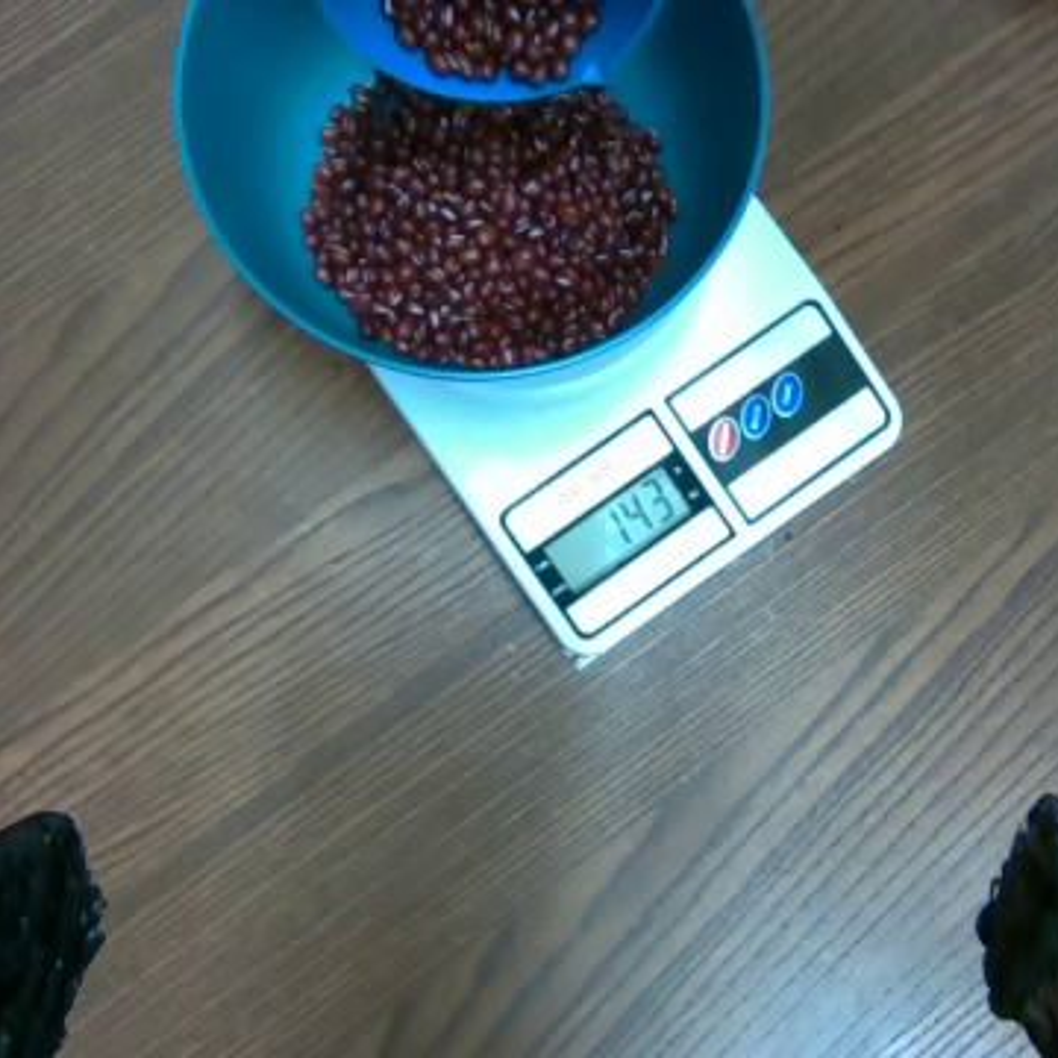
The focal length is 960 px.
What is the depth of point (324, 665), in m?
0.354
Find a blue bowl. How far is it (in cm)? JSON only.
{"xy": [274, 69], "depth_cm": 30.4}
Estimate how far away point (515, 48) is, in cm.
23.3
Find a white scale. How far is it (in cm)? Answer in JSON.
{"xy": [633, 465], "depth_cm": 34.5}
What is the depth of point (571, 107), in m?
0.324
